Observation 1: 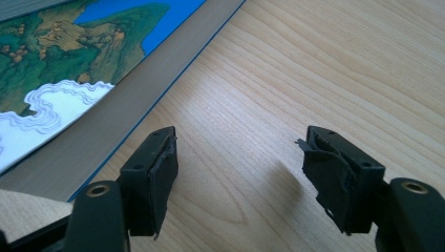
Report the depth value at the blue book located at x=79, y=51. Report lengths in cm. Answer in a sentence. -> The blue book located at x=79, y=51 has a depth from the camera of 9.2 centimeters.
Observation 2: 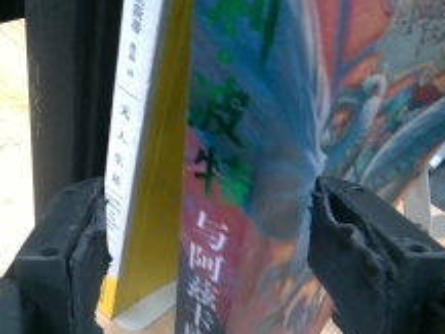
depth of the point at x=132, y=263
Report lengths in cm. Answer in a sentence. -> The camera's distance to the point at x=132, y=263 comes out to 19.8 centimeters.
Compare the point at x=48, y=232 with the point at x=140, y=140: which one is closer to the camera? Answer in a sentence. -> Of the point at x=48, y=232 and the point at x=140, y=140, the one in front from the camera's view is the point at x=48, y=232.
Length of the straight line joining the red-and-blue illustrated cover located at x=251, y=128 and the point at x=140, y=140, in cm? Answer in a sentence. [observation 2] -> From the red-and-blue illustrated cover located at x=251, y=128 to the point at x=140, y=140 it is 6.8 centimeters.
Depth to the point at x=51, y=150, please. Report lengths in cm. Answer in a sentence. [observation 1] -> The picture puts the point at x=51, y=150 at a depth of 7.4 centimeters.
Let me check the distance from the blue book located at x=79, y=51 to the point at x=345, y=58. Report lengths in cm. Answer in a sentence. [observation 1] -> The 3D distance between the blue book located at x=79, y=51 and the point at x=345, y=58 comes to 15.9 centimeters.
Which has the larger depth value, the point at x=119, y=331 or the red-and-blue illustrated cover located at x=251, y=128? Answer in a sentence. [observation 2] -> Comparing the point at x=119, y=331 with the red-and-blue illustrated cover located at x=251, y=128, the object at greater depth is the point at x=119, y=331.
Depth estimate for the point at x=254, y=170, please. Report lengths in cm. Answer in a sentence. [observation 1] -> Looking through the camera, the point at x=254, y=170 is about 11.2 centimeters away.
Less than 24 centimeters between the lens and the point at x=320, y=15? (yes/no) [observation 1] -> yes
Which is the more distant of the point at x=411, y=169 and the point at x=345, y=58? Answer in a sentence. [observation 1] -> Of the point at x=411, y=169 and the point at x=345, y=58, the one farther from the camera is the point at x=345, y=58.
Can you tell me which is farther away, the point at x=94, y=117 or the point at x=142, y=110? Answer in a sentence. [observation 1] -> Depth comparison of the point at x=94, y=117 and the point at x=142, y=110: the farther is the point at x=142, y=110.
